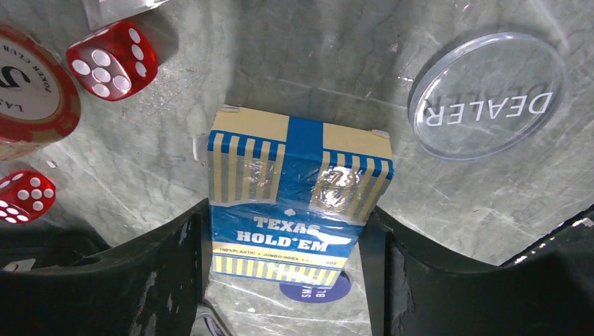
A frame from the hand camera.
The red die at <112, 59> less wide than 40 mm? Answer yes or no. Yes
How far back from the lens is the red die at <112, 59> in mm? 84 mm
